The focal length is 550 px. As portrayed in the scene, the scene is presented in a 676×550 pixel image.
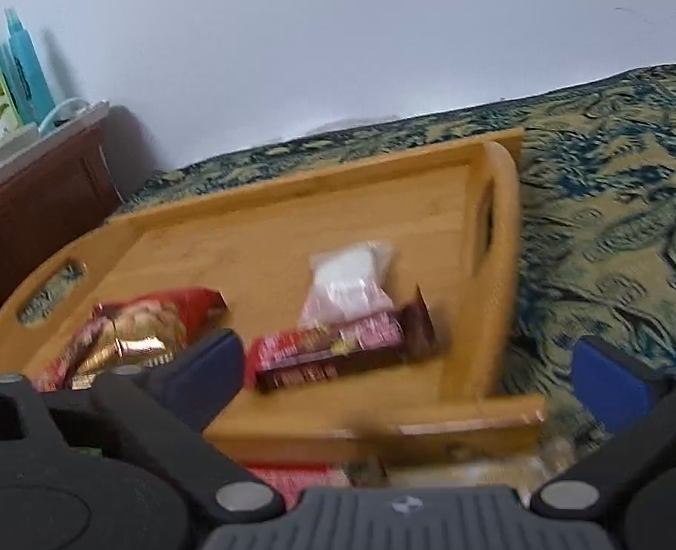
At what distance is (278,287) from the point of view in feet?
1.084

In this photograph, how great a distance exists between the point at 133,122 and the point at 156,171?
0.296ft

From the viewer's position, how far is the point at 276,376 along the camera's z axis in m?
0.242

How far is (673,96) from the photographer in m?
0.397

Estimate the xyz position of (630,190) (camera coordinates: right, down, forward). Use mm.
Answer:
(172, -47, 294)

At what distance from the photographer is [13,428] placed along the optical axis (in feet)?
0.257

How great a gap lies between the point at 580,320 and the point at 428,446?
9.4 centimetres

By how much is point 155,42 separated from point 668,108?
0.631 metres

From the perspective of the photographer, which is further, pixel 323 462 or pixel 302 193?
pixel 302 193

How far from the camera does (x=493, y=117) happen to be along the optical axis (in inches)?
19.27

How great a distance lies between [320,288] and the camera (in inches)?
10.92

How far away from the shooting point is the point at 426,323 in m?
0.230

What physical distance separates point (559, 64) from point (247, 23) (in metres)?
0.383

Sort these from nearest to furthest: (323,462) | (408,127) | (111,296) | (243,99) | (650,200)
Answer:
(323,462) < (650,200) < (111,296) < (408,127) < (243,99)

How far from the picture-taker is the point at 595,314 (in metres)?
0.225

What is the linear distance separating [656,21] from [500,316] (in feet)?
1.689

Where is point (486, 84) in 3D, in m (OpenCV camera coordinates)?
(0.171, -0.220, 0.605)

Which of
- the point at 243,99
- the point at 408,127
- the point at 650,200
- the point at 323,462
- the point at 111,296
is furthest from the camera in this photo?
the point at 243,99

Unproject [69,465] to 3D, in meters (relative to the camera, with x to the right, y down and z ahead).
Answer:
(-0.035, 0.025, 0.063)

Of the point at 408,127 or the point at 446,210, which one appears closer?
the point at 446,210

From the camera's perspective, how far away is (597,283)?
241 mm

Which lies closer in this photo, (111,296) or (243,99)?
(111,296)

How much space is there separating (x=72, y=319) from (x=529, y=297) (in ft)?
1.100
